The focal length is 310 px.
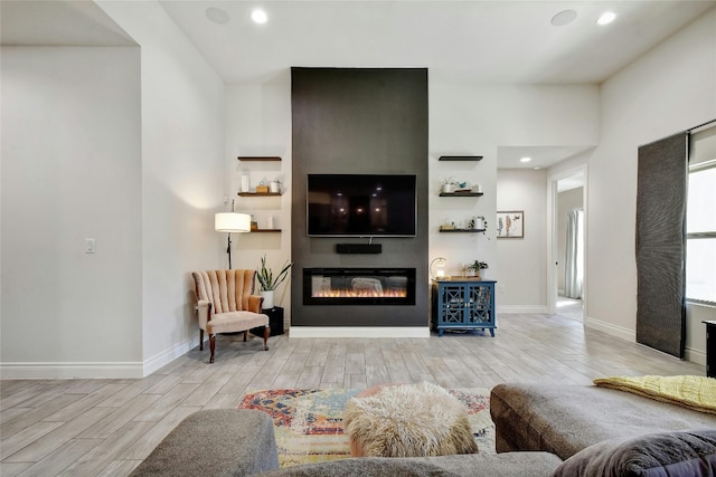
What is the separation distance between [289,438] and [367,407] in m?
0.79

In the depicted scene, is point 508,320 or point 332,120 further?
point 508,320

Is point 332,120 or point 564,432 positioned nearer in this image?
point 564,432

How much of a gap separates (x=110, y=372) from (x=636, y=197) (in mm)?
5804

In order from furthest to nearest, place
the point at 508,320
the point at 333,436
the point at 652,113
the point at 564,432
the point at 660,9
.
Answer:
the point at 508,320, the point at 652,113, the point at 660,9, the point at 333,436, the point at 564,432

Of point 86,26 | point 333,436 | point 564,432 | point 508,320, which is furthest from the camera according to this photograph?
point 508,320

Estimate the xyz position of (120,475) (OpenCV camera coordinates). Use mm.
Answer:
(-1162, 1160, 1518)

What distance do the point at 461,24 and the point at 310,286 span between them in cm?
339

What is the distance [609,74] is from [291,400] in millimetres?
5445

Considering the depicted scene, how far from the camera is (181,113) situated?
3291 millimetres

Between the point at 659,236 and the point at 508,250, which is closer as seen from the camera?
the point at 659,236

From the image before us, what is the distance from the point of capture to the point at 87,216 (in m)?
2.67

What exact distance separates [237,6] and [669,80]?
180 inches

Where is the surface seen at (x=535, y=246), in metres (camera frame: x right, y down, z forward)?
(3.07, 0.14, 5.38)

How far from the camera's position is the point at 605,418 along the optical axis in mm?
1007

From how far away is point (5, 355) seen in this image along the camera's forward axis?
8.62 feet

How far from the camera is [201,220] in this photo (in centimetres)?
368

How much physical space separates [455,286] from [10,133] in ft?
15.4

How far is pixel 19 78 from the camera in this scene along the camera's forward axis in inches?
104

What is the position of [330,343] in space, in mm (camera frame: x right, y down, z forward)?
(-323, 1238, 3654)

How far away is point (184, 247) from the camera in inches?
130

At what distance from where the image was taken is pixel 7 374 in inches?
103

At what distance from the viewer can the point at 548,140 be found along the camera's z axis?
444 cm
